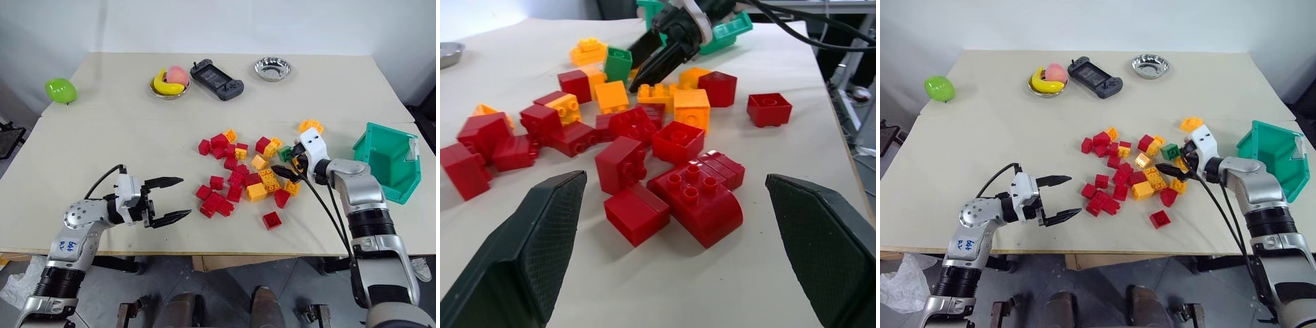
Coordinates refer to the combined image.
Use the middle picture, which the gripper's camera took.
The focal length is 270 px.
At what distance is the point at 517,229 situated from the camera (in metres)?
0.062

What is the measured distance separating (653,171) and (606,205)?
58 mm

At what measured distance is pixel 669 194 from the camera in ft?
0.551

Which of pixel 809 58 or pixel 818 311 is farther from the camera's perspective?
pixel 809 58

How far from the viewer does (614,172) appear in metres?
0.178

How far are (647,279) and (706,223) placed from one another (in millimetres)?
45

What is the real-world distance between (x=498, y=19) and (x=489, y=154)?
67.1 cm

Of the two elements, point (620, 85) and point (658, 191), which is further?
point (620, 85)

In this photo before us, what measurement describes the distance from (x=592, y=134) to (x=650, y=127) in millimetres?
54

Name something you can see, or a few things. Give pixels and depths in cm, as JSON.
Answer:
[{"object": "block", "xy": [618, 63], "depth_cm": 31.6}]

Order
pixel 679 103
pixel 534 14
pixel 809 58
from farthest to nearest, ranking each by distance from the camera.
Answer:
pixel 534 14
pixel 809 58
pixel 679 103

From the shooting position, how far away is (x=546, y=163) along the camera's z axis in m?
0.237

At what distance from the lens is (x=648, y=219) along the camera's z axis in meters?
0.160

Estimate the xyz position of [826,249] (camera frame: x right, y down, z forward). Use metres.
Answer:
(0.043, 0.022, 0.068)

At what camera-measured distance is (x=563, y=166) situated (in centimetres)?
23.3

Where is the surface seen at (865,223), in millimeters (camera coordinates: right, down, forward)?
(51, 14, 65)

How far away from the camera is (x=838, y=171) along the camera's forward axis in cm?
20.7

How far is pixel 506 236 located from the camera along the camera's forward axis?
2.37 inches
